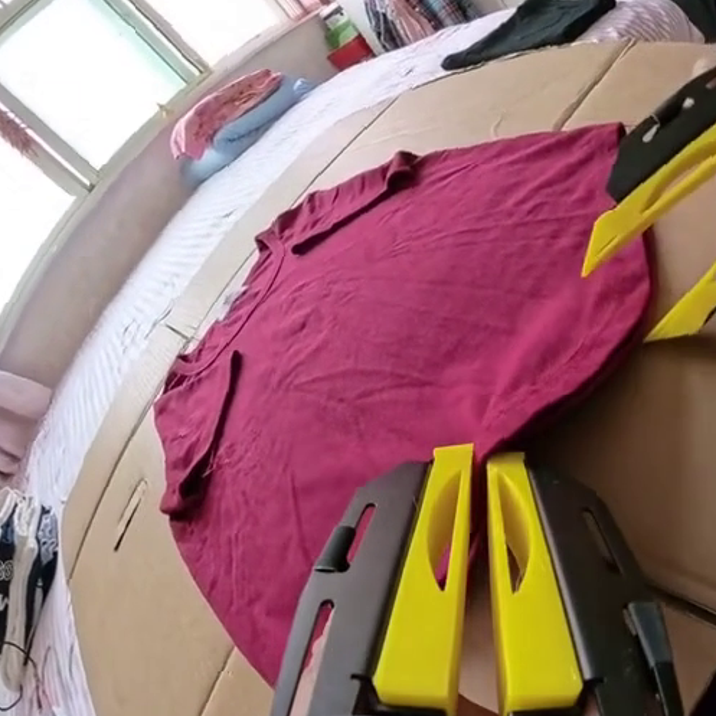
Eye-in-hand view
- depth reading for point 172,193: 281.5 centimeters
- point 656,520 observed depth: 19.0 centimeters
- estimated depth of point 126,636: 50.1 centimeters
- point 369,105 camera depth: 129.9 centimeters
